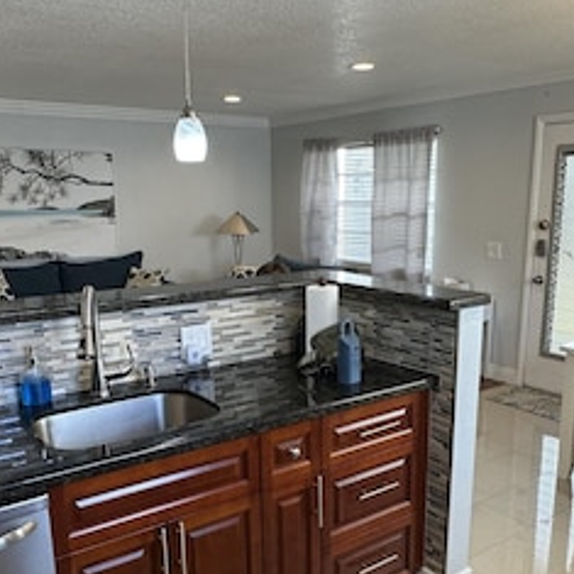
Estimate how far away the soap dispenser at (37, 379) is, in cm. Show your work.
Edge pixels: (31, 346), (35, 412)
Physical span ≈ 19.2 cm
Span in pixels = √((35 - 31)² + (412 - 346)²) = 66 px
Focal length ≈ 630 px
Distance = focal length × physical span / span in pixels = 630 × 19.2 / 66 = 183.3 cm
